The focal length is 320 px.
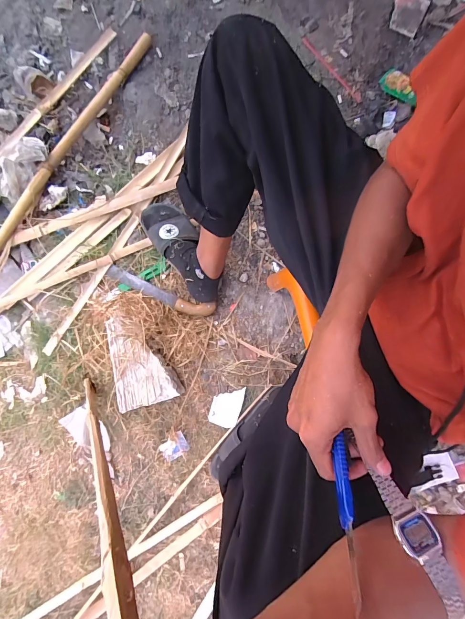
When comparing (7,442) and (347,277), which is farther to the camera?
(7,442)

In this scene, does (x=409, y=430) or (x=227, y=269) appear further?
(x=227, y=269)

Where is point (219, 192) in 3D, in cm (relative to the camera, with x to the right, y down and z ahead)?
(-2.2, -19.5, 53.1)

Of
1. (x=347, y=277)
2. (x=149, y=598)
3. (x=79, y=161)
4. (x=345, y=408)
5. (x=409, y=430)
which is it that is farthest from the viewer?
(x=79, y=161)

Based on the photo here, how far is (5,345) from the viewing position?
2.599ft

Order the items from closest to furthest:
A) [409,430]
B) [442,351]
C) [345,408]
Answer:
[345,408] < [442,351] < [409,430]

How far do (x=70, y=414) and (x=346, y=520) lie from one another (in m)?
0.69

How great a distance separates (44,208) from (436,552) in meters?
0.97

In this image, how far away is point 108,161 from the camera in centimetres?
82.9

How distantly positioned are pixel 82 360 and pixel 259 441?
540 mm

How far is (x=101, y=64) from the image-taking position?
2.906 feet

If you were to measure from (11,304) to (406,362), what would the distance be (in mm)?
852

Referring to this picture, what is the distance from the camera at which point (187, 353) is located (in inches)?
29.06

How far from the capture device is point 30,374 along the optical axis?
783mm

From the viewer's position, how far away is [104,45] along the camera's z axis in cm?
87.7

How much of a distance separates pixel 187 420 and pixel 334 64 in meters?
0.99

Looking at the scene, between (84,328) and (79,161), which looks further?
(79,161)

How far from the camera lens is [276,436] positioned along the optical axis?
1.254ft

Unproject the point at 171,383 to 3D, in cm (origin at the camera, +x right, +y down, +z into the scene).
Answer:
(-13.5, 16.3, 70.3)

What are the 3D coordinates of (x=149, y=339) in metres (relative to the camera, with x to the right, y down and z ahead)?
(-0.188, 0.068, 0.720)

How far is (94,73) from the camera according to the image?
885 mm

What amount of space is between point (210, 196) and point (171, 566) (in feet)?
2.57

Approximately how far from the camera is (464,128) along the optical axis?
0.23 metres
